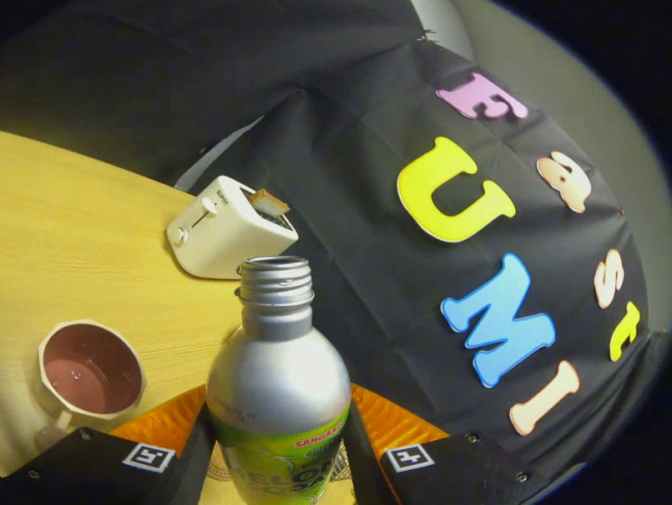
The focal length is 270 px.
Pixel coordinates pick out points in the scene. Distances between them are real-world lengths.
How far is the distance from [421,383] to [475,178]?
0.677 m

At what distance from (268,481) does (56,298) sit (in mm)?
301

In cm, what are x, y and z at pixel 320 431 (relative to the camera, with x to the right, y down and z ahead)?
(-0.3, 8.0, 8.7)

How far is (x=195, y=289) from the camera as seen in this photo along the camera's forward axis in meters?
0.409

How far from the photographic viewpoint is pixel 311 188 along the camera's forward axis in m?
0.810

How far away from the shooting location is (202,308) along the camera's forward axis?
38.9cm

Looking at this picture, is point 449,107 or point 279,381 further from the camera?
point 449,107

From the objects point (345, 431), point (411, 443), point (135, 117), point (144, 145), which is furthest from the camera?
point (144, 145)

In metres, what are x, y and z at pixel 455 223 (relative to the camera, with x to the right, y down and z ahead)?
(0.334, -0.097, 0.710)

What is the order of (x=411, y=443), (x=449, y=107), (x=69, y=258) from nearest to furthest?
(x=411, y=443), (x=69, y=258), (x=449, y=107)

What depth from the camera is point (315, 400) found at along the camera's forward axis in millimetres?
88

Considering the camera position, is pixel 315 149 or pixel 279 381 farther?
pixel 315 149

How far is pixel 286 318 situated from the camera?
0.309 ft

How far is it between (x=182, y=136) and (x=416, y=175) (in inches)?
29.02

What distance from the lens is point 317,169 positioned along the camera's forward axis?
819 mm

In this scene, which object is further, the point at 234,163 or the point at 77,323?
the point at 234,163

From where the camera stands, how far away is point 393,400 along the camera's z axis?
642mm

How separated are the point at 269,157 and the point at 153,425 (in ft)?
3.034

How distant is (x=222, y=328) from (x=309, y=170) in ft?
2.033

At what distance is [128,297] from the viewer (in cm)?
27.8

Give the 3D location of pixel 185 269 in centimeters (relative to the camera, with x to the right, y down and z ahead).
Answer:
(-25.1, 2.9, 41.0)

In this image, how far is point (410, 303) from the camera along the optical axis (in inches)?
27.20

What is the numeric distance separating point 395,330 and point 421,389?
0.208m
